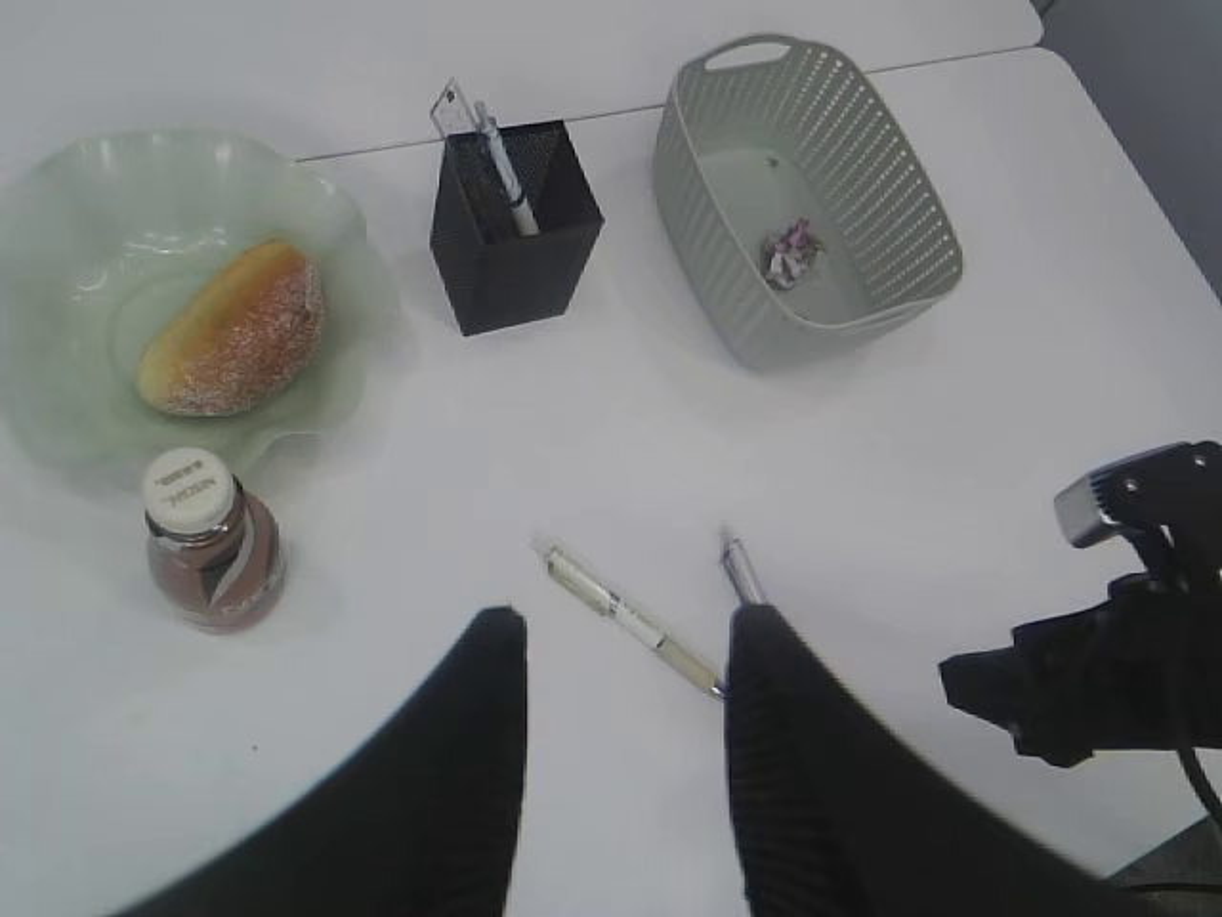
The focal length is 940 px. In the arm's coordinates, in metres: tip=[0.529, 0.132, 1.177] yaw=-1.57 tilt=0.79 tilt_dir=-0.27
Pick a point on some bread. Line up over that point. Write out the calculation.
Bread: at (249, 333)
Where the gripper would land: (408, 779)
Gap right in the picture ~ -0.106 m
Gap up in the picture ~ 0.218 m
Picture right, in the arm's axes = (cos(yaw), sin(yaw)) = (cos(-1.57), sin(-1.57)) = (0.001, -1.000)
Picture up, in the arm's axes = (-sin(yaw), cos(yaw)) = (1.000, 0.001)
Move = gap right * picture right + gap up * picture up = -0.106 * (0.001, -1.000) + 0.218 * (1.000, 0.001) = (0.218, 0.106) m
New position = tip + move = (0.529, 0.132) + (0.218, 0.106) = (0.747, 0.238) m
Distance to move = sqrt(0.218**2 + 0.106**2) = 0.242 m
Already lined up (within 0.02 m)? 0.242 >= 0.02, so no
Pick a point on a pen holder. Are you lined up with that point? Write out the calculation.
Pen holder: at (506, 277)
Where the gripper would land: (408, 779)
Gap right in the picture ~ 0.027 m
Gap up in the picture ~ 0.269 m
Picture right, in the arm's axes = (cos(yaw), sin(yaw)) = (cos(-1.57), sin(-1.57)) = (0.001, -1.000)
Picture up, in the arm's axes = (-sin(yaw), cos(yaw)) = (1.000, 0.001)
Move = gap right * picture right + gap up * picture up = 0.027 * (0.001, -1.000) + 0.269 * (1.000, 0.001) = (0.269, -0.027) m
New position = tip + move = (0.529, 0.132) + (0.269, -0.027) = (0.798, 0.105) m
Distance to move = sqrt(0.269**2 + (-0.027)**2) = 0.270 m
Lined up (within 0.02 m)? 0.270 >= 0.02, so no
